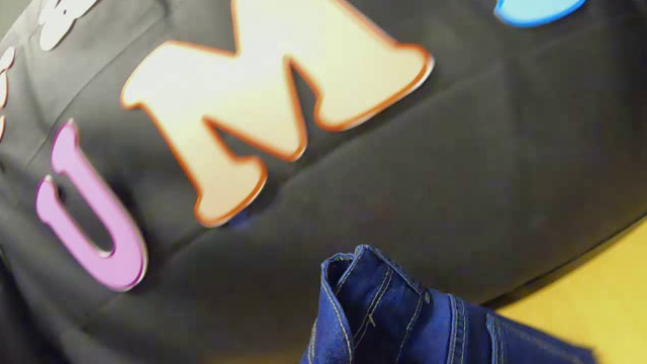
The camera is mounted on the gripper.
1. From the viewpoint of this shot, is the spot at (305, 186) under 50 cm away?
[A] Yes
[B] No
[A] Yes
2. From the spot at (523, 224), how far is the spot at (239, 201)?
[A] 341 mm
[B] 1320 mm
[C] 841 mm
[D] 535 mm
[A] 341 mm
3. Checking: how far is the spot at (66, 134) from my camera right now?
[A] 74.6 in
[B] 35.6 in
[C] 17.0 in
[C] 17.0 in
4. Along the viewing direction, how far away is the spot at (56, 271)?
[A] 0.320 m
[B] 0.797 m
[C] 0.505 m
[C] 0.505 m
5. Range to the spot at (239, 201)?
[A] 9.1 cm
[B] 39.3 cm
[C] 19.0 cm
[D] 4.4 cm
[B] 39.3 cm
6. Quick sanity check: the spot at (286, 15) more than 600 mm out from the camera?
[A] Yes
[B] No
[B] No
